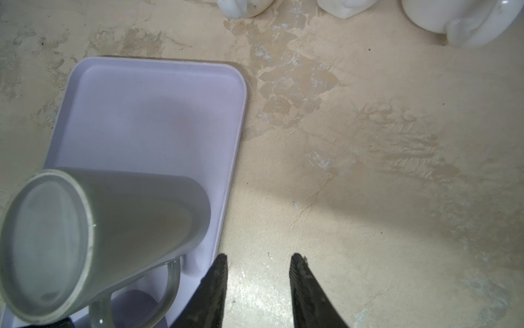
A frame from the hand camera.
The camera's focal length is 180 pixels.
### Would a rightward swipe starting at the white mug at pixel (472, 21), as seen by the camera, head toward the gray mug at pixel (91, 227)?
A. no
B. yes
A

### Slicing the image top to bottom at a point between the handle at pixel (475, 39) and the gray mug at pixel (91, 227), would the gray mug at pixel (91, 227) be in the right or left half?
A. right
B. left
B

